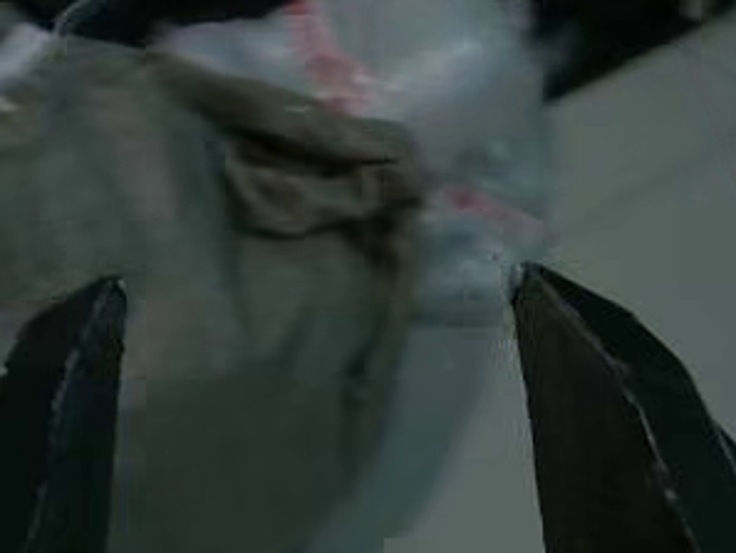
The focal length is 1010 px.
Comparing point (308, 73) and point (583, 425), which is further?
point (308, 73)

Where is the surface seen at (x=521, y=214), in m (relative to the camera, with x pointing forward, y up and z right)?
(1.213, 0.074, 0.174)

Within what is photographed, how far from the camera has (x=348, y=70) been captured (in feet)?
3.57

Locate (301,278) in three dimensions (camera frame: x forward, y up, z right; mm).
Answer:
(787, -1, -52)

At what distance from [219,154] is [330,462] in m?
0.26

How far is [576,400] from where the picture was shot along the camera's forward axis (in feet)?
0.33

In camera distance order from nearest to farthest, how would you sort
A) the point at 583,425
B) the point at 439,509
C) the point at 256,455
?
the point at 583,425
the point at 256,455
the point at 439,509

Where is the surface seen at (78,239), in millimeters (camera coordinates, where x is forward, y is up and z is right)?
(676, 25, -196)

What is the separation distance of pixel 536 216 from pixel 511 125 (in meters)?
0.12

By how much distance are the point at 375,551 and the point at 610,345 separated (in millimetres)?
902

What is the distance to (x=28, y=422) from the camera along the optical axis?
0.08 meters

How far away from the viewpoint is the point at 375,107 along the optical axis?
3.458 feet

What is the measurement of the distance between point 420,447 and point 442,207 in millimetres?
267

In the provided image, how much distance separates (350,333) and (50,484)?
2.440 feet

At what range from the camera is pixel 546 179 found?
1.26m

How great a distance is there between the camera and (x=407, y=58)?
3.513ft

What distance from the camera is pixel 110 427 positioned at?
9.8 cm

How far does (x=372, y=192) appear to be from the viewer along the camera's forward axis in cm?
83.8

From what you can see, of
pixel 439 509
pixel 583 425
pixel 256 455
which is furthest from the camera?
pixel 439 509

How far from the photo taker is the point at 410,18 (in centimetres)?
109.1

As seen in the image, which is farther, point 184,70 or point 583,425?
point 184,70

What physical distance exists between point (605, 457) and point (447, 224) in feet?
3.47

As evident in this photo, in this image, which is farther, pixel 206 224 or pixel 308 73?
pixel 308 73
